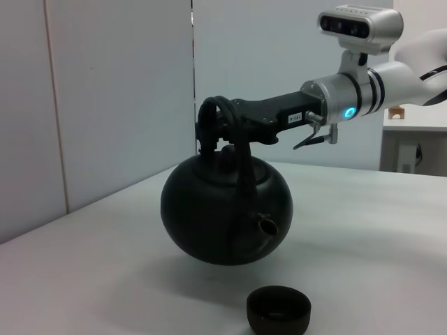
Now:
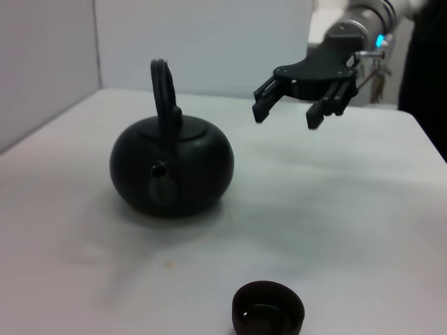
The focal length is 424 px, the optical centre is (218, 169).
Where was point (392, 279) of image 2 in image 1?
[421, 312]
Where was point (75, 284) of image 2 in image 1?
[133, 283]
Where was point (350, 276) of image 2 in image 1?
[378, 305]
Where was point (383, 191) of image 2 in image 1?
[441, 245]
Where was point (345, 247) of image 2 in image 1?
[381, 284]
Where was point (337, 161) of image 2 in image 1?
[400, 219]
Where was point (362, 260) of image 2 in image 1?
[396, 295]
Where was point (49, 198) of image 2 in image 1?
[133, 229]
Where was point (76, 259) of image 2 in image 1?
[139, 268]
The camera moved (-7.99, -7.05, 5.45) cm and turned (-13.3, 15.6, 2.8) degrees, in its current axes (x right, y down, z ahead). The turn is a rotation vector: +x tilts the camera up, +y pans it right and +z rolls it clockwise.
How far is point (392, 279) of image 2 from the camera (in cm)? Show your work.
In image 1: (421, 312)
Lens distortion: small
Without the rotation = (421, 312) rotated by (13.3, -15.6, -2.8) degrees = (290, 195)
Parallax in x = 290 − 392 = -102 px
Pixels from centre = 290 − 218 = 72 px
Depth = (focal length × move right − pixels from centre × move ahead) / parallax = (424 × (-7.99) − 72 × 5.45) / (-102) = (-3387.76 − 392.4) / (-102) = -3780.16 / (-102) = 37.1 cm
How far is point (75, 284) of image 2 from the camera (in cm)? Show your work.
In image 1: (133, 283)
Lens distortion: small
Without the rotation = (133, 283) rotated by (13.3, -15.6, -2.8) degrees = (12, 194)
Parallax in y = 194 − 284 = -90 px
Pixels from centre = 194 − 169 = 25 px
Depth = (focal length × move down − pixels from centre × move ahead) / parallax = (424 × (-7.05) − 25 × 5.45) / (-90) = (-2989.2 − 136.25) / (-90) = -3125.45 / (-90) = 34.7 cm
